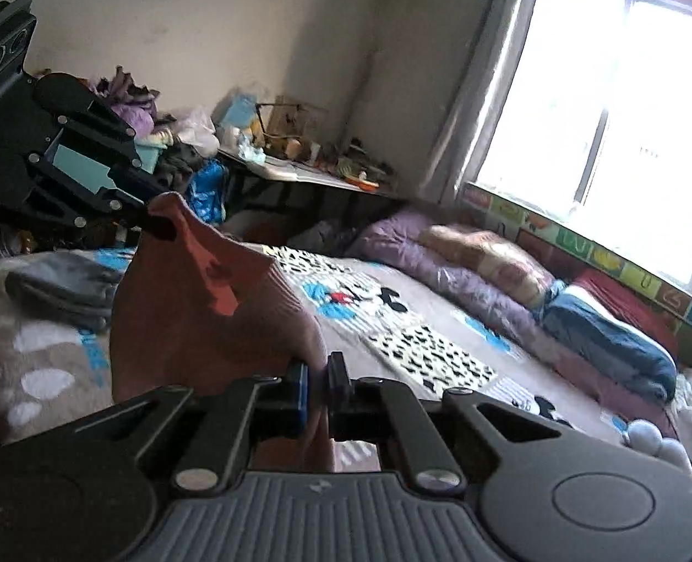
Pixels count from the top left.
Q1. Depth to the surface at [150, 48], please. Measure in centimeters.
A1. 148.8cm

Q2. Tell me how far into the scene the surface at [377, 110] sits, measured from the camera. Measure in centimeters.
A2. 226.6cm

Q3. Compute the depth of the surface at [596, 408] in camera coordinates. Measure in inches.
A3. 39.7in

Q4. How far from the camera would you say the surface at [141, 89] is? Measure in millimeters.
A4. 1161mm

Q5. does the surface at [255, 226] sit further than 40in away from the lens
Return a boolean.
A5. true

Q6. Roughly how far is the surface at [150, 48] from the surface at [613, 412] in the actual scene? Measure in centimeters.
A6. 228.7cm

